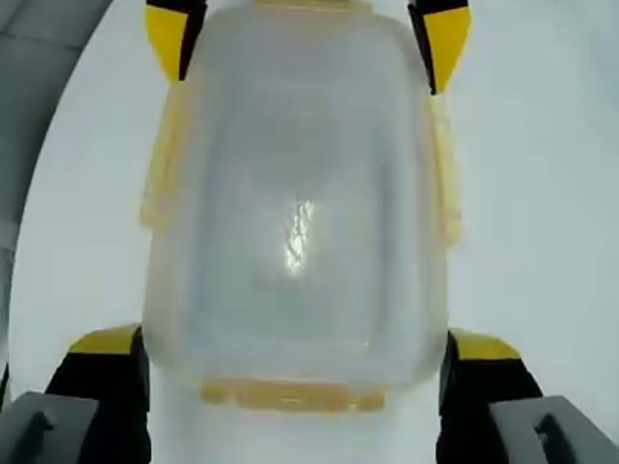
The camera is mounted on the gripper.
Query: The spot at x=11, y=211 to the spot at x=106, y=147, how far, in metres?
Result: Roughly 0.098 metres in a straight line.
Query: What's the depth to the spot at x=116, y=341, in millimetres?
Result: 86 millimetres or so.
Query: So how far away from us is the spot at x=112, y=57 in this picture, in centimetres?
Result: 19.4 centimetres or so.
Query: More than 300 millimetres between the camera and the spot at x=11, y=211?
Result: No
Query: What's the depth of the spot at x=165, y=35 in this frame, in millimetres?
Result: Its depth is about 107 millimetres.
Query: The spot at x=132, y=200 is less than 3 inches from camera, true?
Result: No
